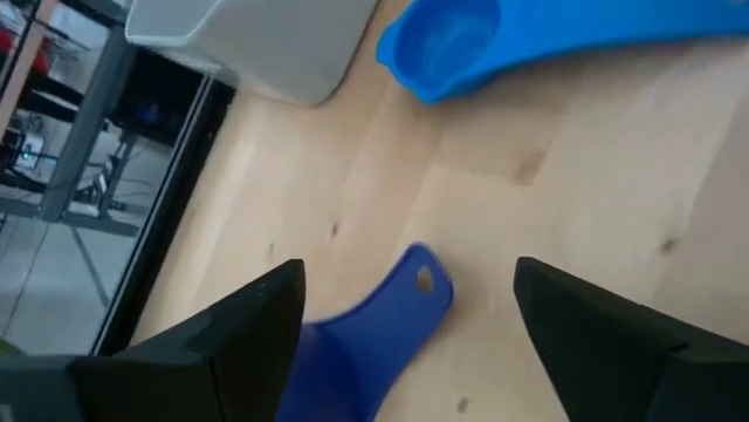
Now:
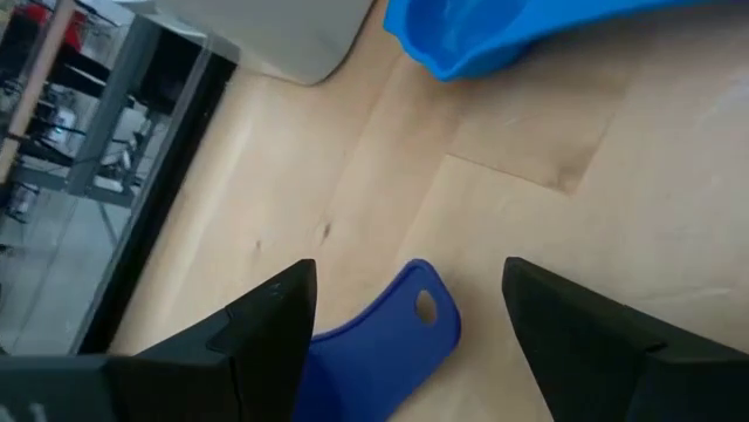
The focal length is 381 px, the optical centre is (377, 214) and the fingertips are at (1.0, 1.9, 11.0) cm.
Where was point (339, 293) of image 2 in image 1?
[349, 280]
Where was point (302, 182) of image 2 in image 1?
[308, 190]
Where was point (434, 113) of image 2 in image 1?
[420, 129]
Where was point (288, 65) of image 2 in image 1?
[288, 88]
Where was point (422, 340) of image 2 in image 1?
[421, 307]
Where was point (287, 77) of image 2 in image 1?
[287, 100]
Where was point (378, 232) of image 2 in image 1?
[380, 227]
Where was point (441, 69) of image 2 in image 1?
[428, 93]
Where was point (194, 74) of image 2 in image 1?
[198, 100]
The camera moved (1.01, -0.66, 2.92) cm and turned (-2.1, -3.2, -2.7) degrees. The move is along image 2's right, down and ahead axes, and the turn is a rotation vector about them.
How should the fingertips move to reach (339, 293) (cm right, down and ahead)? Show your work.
Same point in image 1: (349, 280)
Lens distortion: small
Without the rotation = (349, 280) rotated by (2.1, 3.2, 2.7) degrees = (368, 265)
Disparity in x = 368 - 339 = 29 px
Pixels from centre = 368 - 377 = -9 px
Depth = (focal length * move right - pixels from centre * move ahead) / disparity = (381 * 1.01 - (-9) * 2.92) / 29 = (384.81 - (-26.28)) / 29 = 411.09 / 29 = 14.2 cm
Right of the camera = (x - centre x) * depth / focal length = (339 - 377) * 14.2 / 381 = -1.4 cm
Down from the camera = (y - centre y) * depth / focal length = (293 - 214) * 14.2 / 381 = 2.9 cm
Offset = (right, down, depth) - fingertips = (-1.4, 2.9, 14.2) - (1.0, 1.9, 11.0) = (-2.4, 1.0, 3.2) cm
Would the fingertips close on that exact spot? no
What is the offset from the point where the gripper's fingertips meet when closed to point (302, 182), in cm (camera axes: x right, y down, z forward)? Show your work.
Same point in image 1: (308, 190)
Lens distortion: small
Without the rotation = (308, 190) rotated by (2.1, 3.2, 2.7) degrees = (331, 173)
Disparity in x = 331 - 302 = 29 px
Pixels from centre = 331 - 377 = -46 px
Depth = (focal length * move right - pixels from centre * move ahead) / disparity = (381 * 1.01 - (-46) * 2.92) / 29 = (384.81 - (-134.32)) / 29 = 519.13 / 29 = 17.9 cm
Right of the camera = (x - centre x) * depth / focal length = (302 - 377) * 17.9 / 381 = -3.5 cm
Down from the camera = (y - centre y) * depth / focal length = (182 - 214) * 17.9 / 381 = -1.5 cm
Offset = (right, down, depth) - fingertips = (-3.5, -1.5, 17.9) - (1.0, 1.9, 11.0) = (-4.5, -3.4, 6.9) cm
Would the fingertips close on that exact spot? no
